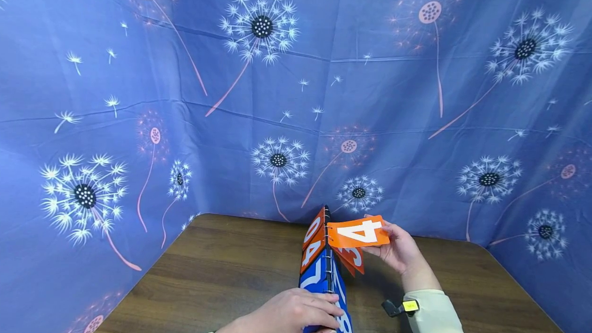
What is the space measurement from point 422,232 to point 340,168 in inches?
16.39

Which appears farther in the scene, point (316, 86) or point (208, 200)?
point (208, 200)

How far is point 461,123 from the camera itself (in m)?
0.61

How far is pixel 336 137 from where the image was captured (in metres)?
0.61

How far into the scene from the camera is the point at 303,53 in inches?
20.96

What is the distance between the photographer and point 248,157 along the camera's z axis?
2.204 ft

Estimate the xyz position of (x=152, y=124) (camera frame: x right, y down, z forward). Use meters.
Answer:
(-0.341, -0.111, 0.509)

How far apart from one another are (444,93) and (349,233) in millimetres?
460

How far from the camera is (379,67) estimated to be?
0.53m

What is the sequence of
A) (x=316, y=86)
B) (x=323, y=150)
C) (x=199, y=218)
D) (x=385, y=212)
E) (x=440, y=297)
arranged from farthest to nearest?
(x=199, y=218) > (x=385, y=212) > (x=323, y=150) > (x=316, y=86) > (x=440, y=297)

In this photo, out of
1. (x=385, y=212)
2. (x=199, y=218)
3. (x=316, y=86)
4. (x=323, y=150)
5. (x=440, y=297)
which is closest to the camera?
(x=440, y=297)

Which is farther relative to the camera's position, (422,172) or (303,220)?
(303,220)

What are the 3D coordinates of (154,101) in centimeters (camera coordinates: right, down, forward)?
(-35.1, -17.9, 53.1)

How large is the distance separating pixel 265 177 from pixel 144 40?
1.596 ft

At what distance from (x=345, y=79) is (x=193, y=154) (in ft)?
1.70

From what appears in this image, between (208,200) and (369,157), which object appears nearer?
(369,157)

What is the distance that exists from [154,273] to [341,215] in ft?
1.89

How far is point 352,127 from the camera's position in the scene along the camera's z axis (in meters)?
0.59

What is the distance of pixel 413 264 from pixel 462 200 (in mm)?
402

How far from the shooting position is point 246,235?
737 millimetres

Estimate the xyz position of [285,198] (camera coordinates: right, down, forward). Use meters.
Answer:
(-0.036, 0.117, 0.724)

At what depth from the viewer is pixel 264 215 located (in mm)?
794

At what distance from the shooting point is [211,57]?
0.55 m
